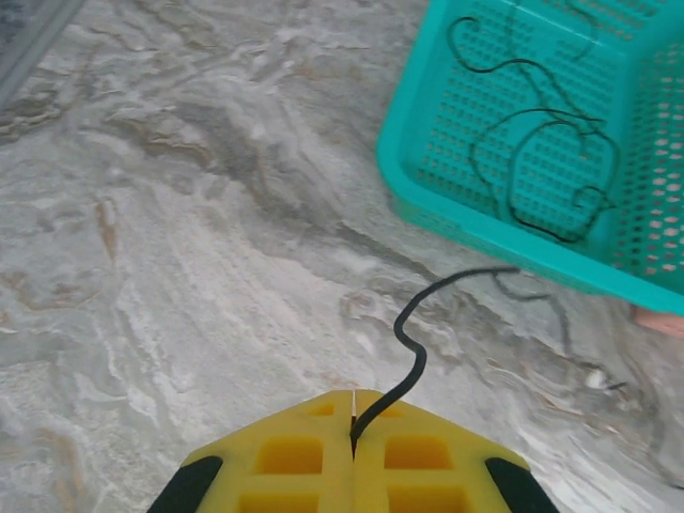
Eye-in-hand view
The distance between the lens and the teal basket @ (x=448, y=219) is 9.7 inches.
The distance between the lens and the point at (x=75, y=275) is 11.7 inches.
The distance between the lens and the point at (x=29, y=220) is 11.8 inches.
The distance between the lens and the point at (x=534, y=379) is 13.2 inches.
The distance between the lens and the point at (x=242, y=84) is 14.2 inches.
